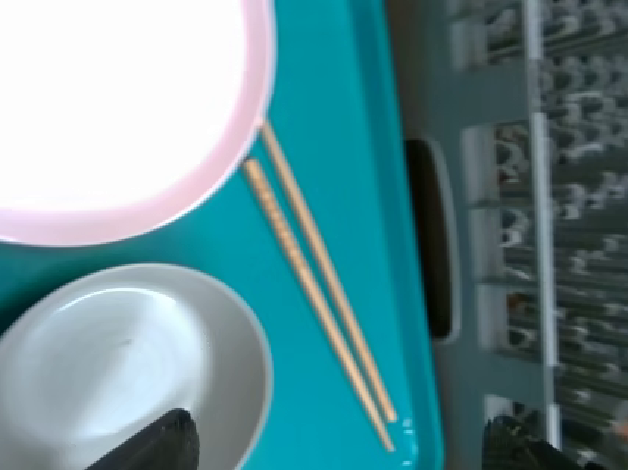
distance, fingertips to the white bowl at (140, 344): 6.7 inches
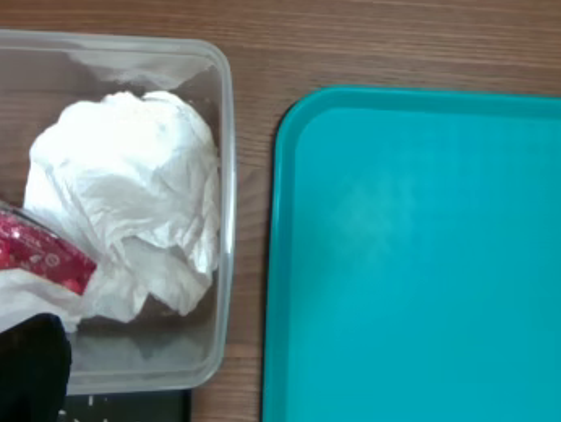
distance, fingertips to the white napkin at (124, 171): 11.2 inches
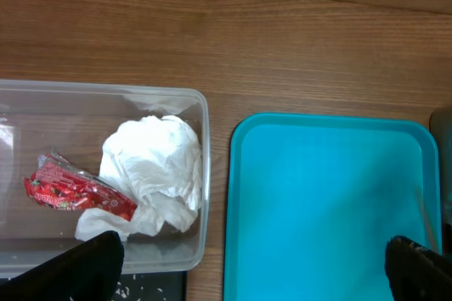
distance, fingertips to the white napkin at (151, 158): 11.2 inches
